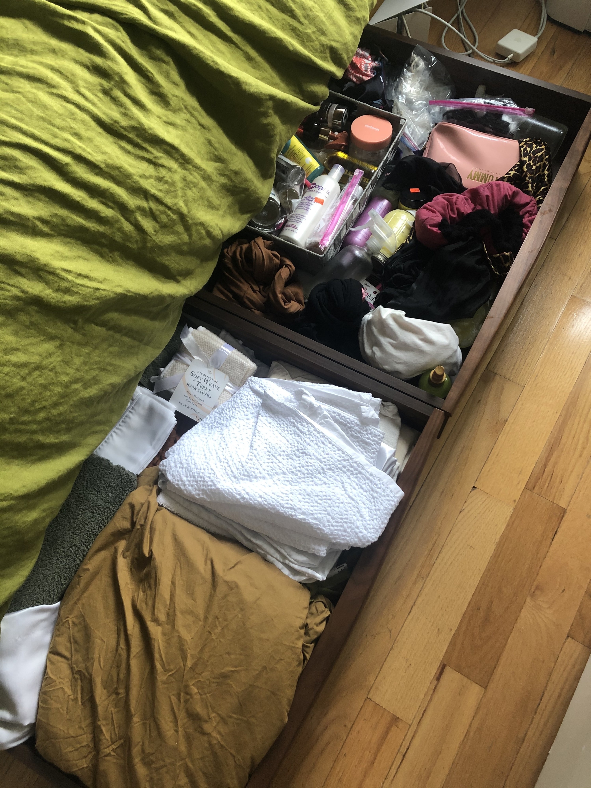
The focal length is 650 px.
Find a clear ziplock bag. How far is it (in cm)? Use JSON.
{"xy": [481, 114], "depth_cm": 132.8}
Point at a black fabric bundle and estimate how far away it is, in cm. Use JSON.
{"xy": [437, 281], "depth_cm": 114.4}
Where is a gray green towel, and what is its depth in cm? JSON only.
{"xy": [74, 530], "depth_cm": 96.8}
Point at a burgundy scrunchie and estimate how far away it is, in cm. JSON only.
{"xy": [479, 207], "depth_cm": 117.1}
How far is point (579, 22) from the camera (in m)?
1.500
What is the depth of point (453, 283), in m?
1.126
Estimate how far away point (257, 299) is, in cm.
113.3
